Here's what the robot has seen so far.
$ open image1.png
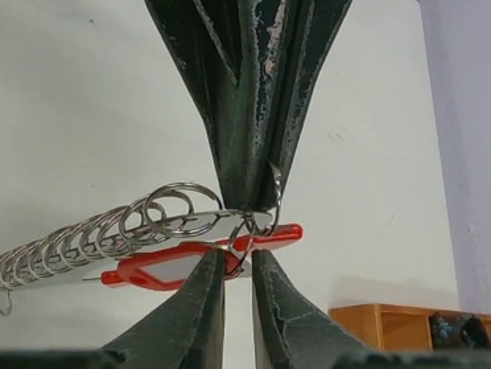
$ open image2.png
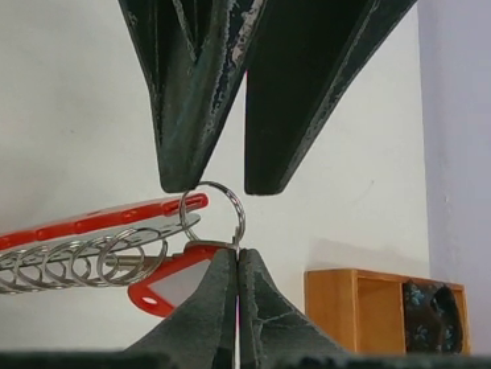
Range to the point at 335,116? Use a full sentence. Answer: Looking through the camera, the point at 335,116 is about 52.8 cm away.
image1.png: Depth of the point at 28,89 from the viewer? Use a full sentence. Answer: The camera is separated from the point at 28,89 by 30.2 cm.
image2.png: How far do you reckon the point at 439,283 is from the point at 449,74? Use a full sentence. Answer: The real-world distance between the point at 439,283 and the point at 449,74 is approximately 34.2 cm.
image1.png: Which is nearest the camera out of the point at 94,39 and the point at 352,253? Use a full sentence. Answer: Looking at the point at 94,39 and the point at 352,253, what sits nearer the lens is the point at 94,39.
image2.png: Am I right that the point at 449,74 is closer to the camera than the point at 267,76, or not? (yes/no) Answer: No.
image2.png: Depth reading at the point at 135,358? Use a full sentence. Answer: As far as I can tell, the point at 135,358 is 3.3 cm from the camera.
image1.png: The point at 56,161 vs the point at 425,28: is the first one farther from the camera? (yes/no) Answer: No.
